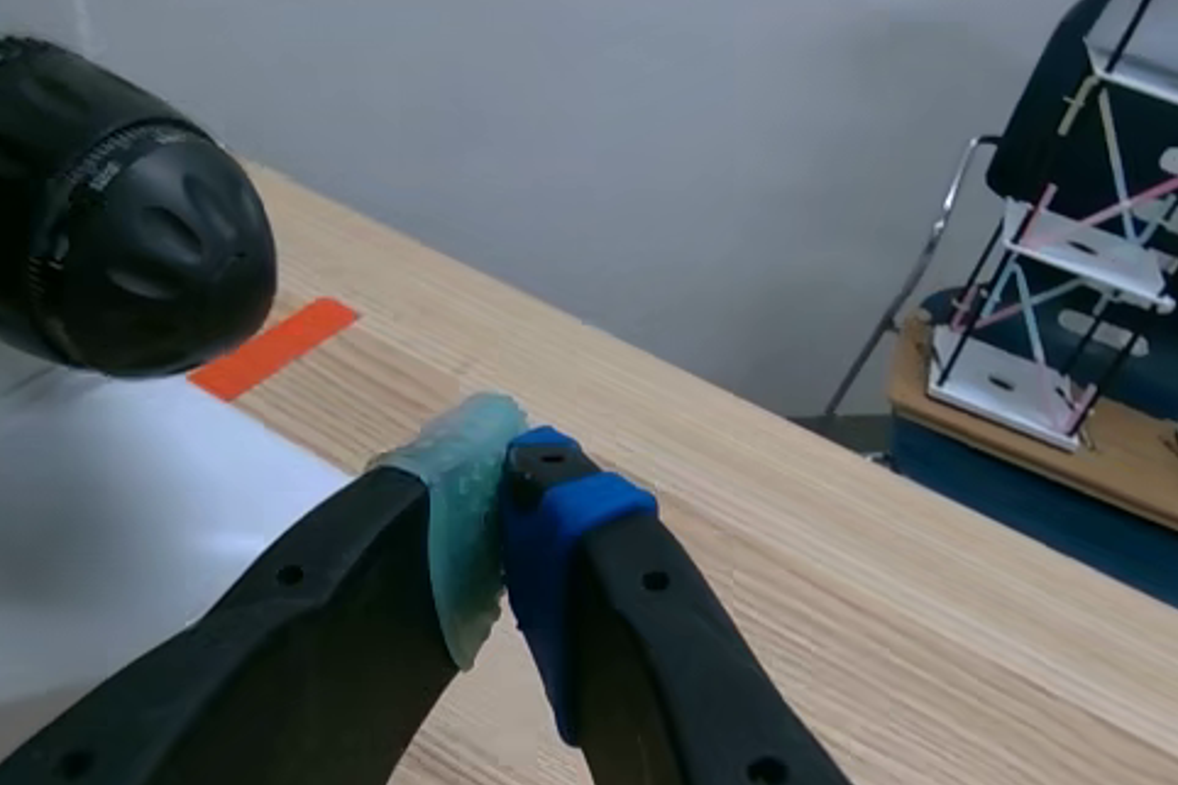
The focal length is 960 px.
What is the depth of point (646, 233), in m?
1.262
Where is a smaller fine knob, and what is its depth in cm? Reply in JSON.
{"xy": [208, 238], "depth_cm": 16.8}
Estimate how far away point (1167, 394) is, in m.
1.047
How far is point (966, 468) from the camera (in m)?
0.972
